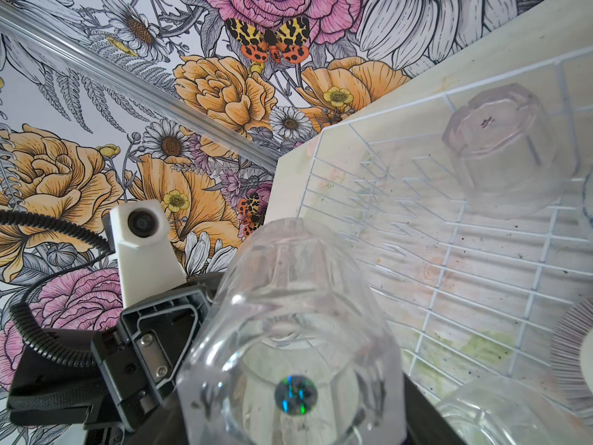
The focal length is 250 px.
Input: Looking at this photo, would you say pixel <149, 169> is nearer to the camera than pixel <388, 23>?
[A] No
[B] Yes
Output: A
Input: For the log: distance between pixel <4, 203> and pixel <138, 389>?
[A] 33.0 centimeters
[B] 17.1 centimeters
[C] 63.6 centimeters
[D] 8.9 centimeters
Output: C
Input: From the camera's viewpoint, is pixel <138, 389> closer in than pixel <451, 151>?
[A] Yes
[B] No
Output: A
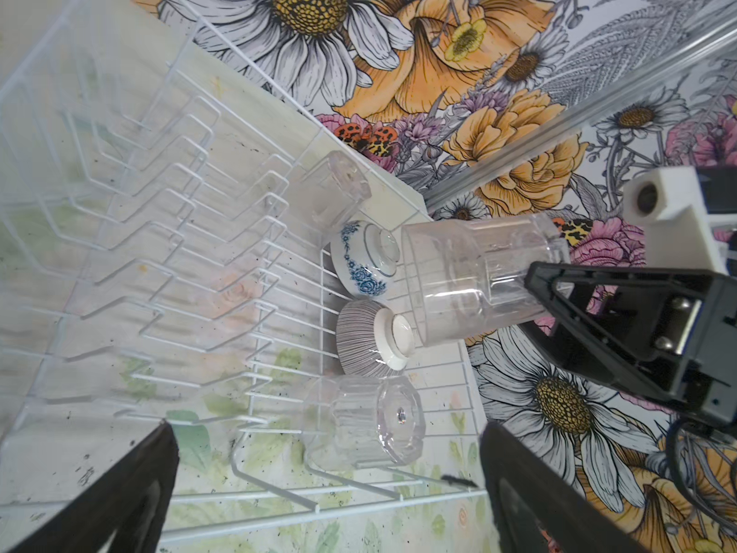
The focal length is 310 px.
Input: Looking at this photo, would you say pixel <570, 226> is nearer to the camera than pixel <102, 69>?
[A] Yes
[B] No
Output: B
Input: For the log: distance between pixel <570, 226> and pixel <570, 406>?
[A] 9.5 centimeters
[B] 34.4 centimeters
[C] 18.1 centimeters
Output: B
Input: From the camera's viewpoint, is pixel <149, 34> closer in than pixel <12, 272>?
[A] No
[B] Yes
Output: A
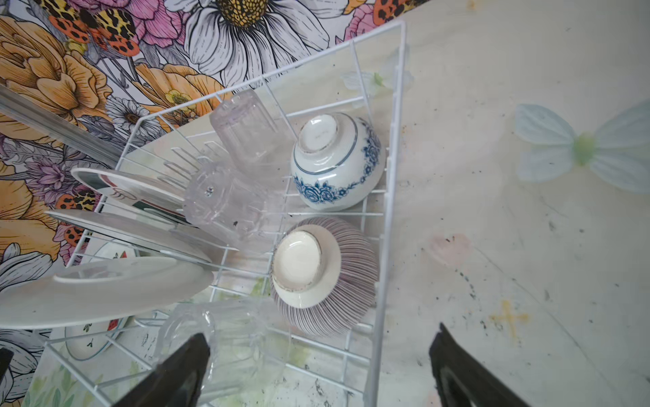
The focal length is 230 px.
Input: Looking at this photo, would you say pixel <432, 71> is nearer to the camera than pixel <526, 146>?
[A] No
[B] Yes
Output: A
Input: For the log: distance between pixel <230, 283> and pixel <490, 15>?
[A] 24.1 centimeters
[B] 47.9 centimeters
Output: B
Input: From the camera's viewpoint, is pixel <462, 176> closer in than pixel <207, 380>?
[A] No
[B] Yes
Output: A
